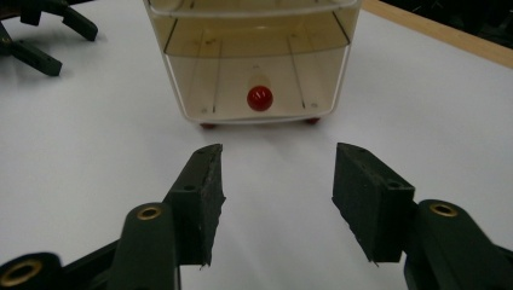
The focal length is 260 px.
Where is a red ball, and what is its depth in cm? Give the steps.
Location: (259, 94)
Opposite edges: (247, 98), (272, 98)
Size in pixels = 272 − 247 = 25 px
Physical size ≈ 1.7 cm
Distance = focal length × physical size ÷ size in pixels = 260 × 1.7 ÷ 25 = 17.7 cm
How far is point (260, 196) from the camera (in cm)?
18.8
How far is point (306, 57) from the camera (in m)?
0.18
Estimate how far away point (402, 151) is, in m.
0.21
